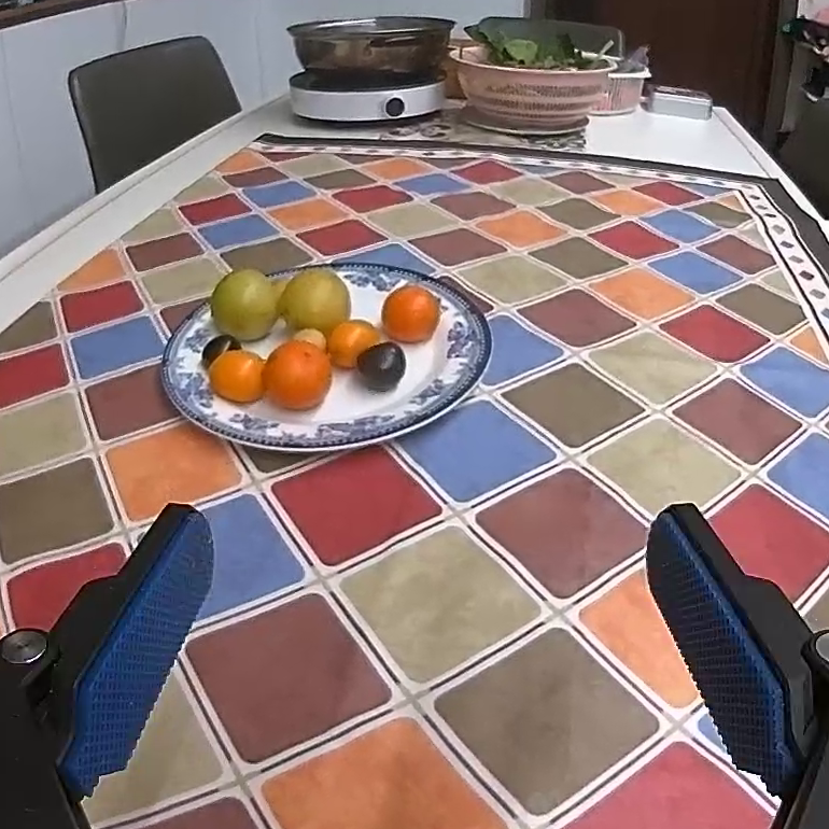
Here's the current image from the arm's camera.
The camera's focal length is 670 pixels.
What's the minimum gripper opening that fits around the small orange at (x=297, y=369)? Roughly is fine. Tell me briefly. Something like 4 centimetres.
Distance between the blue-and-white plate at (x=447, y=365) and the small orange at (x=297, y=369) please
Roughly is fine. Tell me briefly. Around 10 centimetres.
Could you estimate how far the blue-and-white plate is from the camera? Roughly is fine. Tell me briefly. Roughly 42 centimetres.
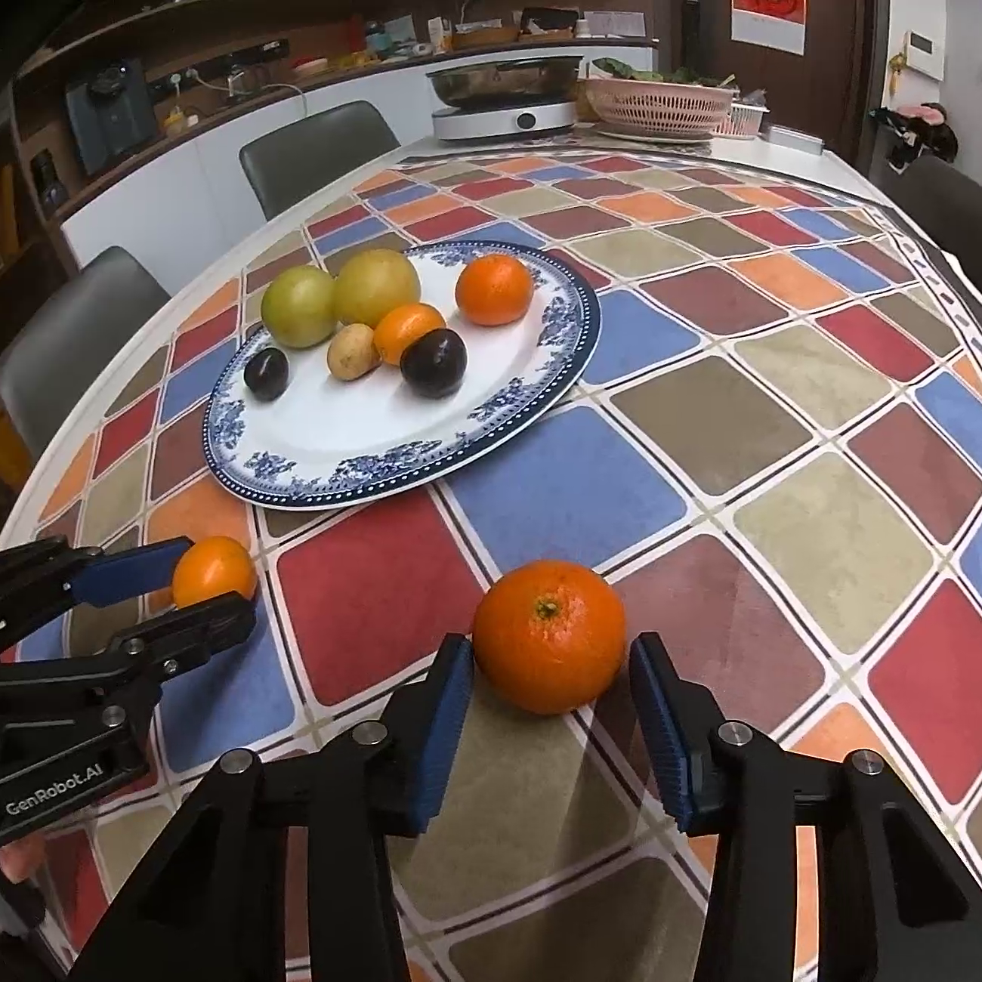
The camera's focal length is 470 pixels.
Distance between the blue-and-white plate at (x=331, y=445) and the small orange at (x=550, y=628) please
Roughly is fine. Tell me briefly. Around 14 centimetres.
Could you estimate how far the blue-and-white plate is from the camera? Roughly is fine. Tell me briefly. Roughly 19 centimetres.
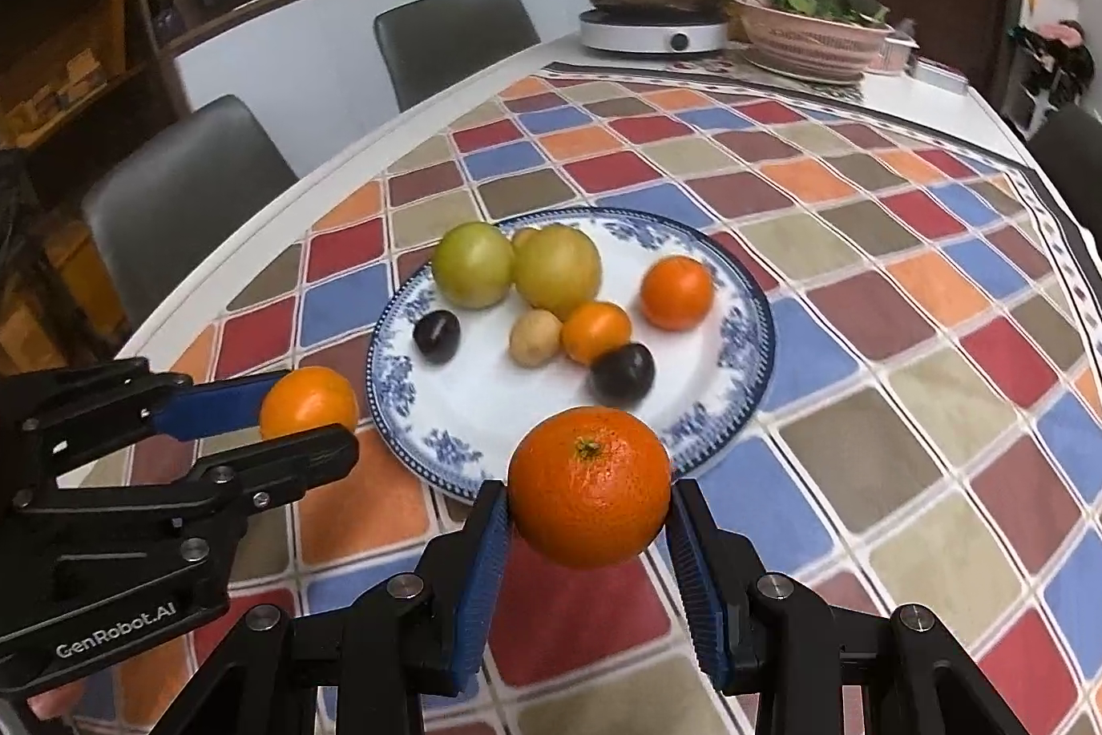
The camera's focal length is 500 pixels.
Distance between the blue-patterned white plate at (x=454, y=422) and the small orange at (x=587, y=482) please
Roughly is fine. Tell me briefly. Around 14 centimetres.
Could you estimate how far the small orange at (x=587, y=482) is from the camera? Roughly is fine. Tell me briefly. Roughly 10 centimetres.
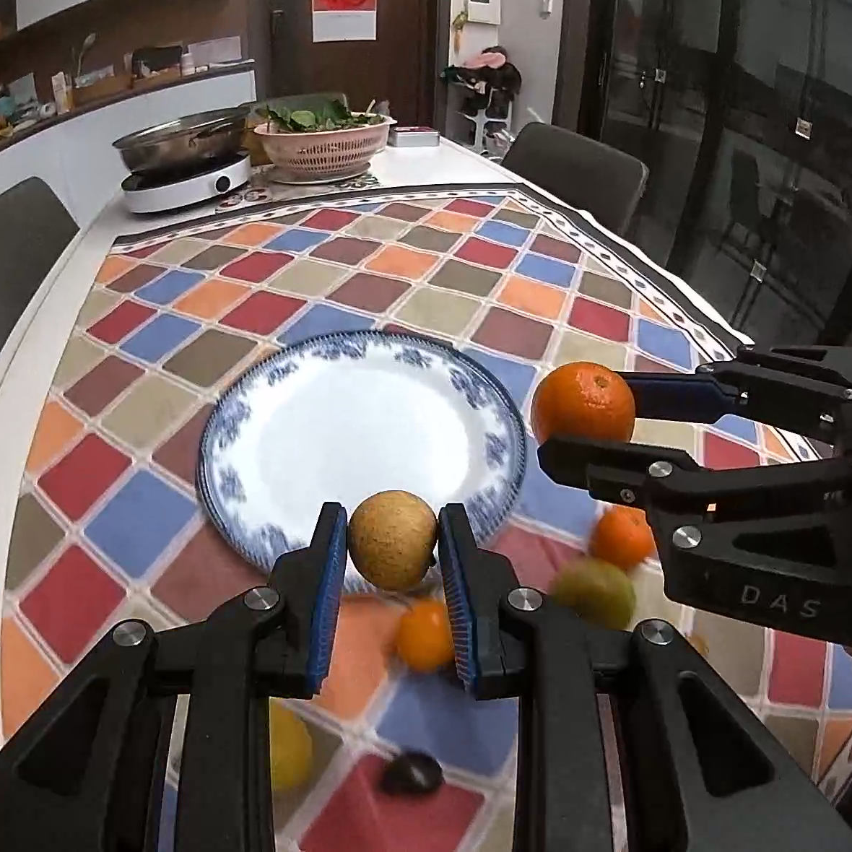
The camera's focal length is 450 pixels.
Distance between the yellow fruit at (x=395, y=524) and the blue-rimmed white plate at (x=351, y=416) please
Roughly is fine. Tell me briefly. Around 21 centimetres.
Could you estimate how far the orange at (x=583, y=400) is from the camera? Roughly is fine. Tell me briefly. Roughly 14 centimetres.
